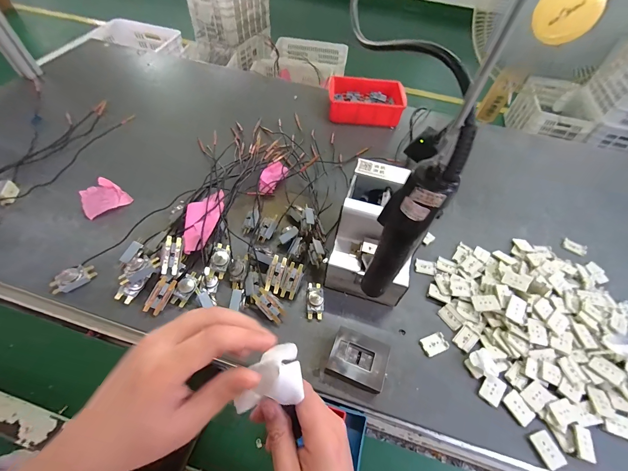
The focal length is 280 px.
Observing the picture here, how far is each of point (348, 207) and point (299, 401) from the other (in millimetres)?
265

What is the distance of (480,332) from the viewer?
0.450 m

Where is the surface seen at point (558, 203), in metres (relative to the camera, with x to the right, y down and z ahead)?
(0.526, -0.068, 0.611)

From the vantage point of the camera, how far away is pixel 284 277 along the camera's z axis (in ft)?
1.552

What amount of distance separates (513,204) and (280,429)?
0.635m

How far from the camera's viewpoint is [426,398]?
1.309 ft

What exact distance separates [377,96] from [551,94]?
1823mm

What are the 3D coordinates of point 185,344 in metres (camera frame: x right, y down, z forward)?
(-0.086, 0.073, 0.190)

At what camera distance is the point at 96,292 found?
0.456m

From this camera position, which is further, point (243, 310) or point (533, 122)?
point (533, 122)

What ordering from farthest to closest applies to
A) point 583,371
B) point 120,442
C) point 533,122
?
point 533,122 → point 583,371 → point 120,442

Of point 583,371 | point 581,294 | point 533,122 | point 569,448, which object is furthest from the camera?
point 533,122

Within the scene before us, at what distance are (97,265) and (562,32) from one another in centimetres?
112.2

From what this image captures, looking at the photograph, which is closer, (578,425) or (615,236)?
(578,425)

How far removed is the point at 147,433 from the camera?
7.07 inches

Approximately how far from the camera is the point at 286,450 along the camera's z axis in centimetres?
22.0

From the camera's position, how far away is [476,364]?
40.4 centimetres

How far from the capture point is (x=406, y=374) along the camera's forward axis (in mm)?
413

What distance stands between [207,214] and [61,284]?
0.238 m

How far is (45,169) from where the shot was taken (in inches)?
23.06

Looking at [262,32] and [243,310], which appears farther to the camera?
[262,32]

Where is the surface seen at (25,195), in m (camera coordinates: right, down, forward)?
(-0.554, -0.078, 0.546)

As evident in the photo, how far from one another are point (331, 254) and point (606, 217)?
59.9 centimetres
